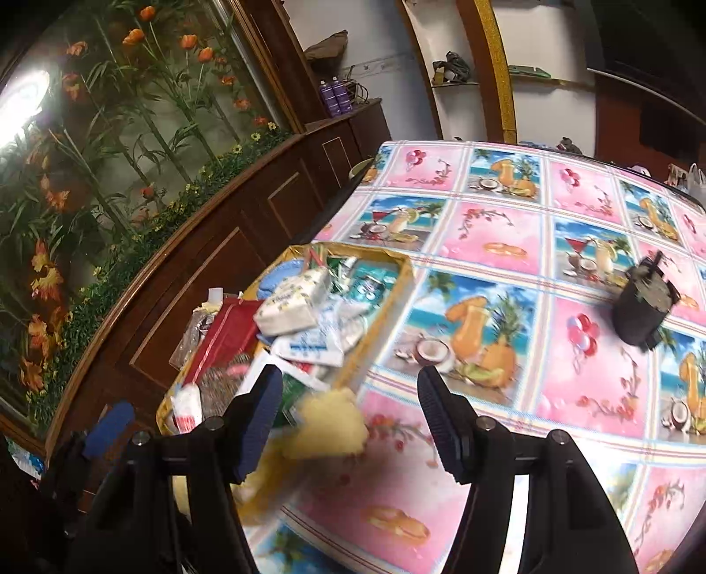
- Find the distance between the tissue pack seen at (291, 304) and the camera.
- 21.2 centimetres.
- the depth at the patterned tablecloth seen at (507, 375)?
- 19.4 centimetres.
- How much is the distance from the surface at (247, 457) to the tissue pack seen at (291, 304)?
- 14.9 centimetres.
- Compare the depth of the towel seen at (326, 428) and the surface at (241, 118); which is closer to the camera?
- The towel seen at (326, 428).
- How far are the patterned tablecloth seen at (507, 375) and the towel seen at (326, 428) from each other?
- 15.2 centimetres.
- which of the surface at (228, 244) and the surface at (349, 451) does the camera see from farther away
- The surface at (228, 244).
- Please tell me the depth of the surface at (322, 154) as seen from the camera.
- 123.1 centimetres.
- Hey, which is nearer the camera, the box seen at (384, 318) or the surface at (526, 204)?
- The box seen at (384, 318).
